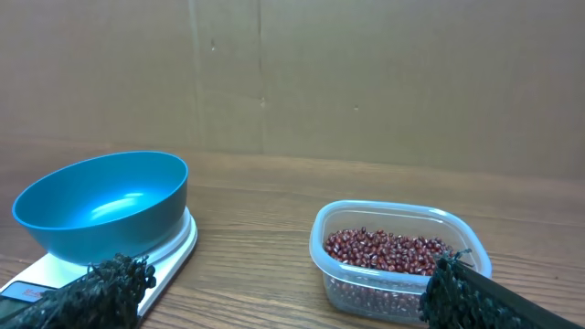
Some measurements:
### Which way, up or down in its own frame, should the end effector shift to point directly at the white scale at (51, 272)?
down

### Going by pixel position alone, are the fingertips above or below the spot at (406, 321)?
above

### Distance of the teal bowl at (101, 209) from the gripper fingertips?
37.5 centimeters

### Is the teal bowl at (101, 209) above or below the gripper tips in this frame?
above

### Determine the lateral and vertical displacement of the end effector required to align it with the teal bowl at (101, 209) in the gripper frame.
24.5 centimeters to the left; 14.1 centimeters down

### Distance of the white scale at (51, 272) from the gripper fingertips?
34.3 centimeters

